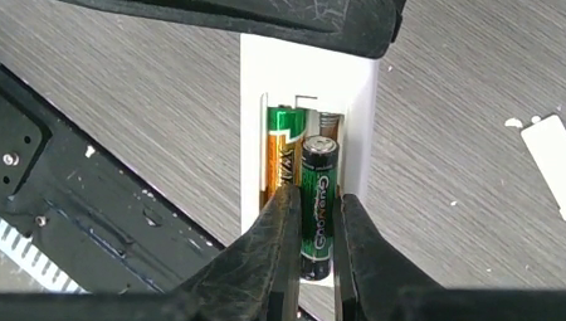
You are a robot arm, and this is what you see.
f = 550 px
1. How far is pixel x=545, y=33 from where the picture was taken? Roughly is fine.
I'd say 305 mm.
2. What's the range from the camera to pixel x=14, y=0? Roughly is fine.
It's 417 mm away.
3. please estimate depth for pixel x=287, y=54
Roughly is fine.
141 mm from the camera.
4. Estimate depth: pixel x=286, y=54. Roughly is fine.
About 141 mm from the camera.
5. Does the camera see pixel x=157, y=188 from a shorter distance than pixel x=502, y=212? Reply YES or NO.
NO
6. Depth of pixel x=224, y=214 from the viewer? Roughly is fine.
Estimated at 398 mm.
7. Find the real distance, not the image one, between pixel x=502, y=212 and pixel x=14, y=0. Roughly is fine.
Best guess: 380 mm.
